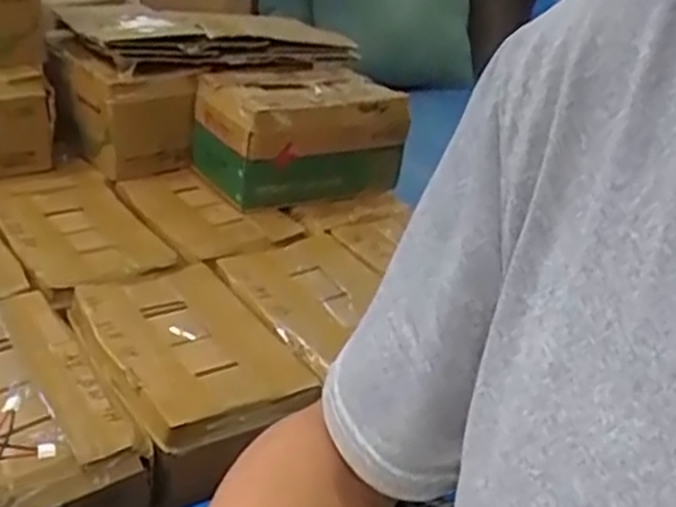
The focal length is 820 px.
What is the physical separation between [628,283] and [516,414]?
56mm

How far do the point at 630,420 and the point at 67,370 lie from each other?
3.041 ft

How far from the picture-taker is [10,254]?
1.267 m

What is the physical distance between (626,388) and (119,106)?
1348mm

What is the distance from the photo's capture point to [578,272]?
248 millimetres

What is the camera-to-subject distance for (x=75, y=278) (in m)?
1.243

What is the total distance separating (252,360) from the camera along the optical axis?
3.632ft

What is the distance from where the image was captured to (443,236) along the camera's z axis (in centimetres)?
32.2

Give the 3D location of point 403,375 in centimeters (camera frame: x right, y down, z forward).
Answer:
(2.7, 5.0, 33.8)

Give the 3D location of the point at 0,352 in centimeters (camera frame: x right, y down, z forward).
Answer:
(-44.2, 13.0, 105.6)

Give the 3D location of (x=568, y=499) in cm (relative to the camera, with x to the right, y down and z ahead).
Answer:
(6.5, 7.0, 23.5)

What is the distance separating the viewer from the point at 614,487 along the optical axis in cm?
22.2

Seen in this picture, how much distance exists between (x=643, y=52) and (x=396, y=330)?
5.82 inches

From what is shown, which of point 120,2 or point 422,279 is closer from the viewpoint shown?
point 422,279

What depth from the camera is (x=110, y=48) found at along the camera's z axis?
150.4 centimetres

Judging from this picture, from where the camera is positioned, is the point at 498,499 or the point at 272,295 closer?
the point at 498,499

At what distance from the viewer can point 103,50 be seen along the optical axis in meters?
1.506

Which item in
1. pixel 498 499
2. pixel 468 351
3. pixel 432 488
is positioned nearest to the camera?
pixel 498 499

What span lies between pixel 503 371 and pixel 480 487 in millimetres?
40

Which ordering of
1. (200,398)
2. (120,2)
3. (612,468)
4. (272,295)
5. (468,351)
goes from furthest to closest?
(120,2) → (272,295) → (200,398) → (468,351) → (612,468)

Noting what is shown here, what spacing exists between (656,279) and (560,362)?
4.0cm

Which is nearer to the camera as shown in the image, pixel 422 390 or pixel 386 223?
pixel 422 390

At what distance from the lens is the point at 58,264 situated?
4.142 feet
